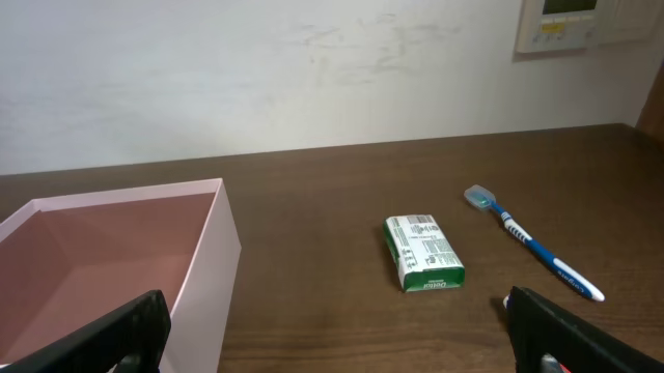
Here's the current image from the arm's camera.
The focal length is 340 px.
### Which direction in the picture, right or left, would the blue toothbrush at 529,244 travel if it were pushed directly away from the gripper?
Right.

### Shifting the green-and-white packet at 422,252 which way, right or left in the camera view, would widen the horizontal gap between it and the blue toothbrush at 529,244?
Left.

